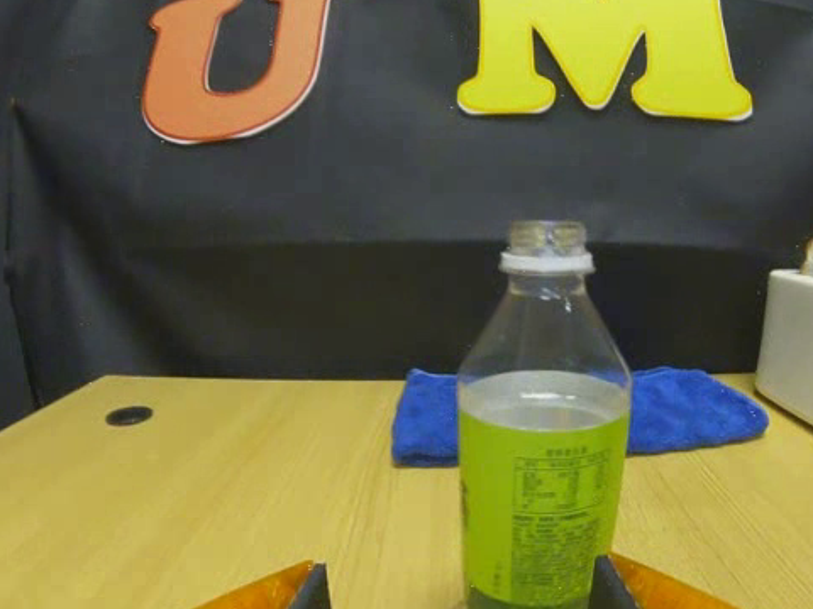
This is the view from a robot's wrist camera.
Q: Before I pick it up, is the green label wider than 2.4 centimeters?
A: Yep
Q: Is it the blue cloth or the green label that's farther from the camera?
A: The blue cloth
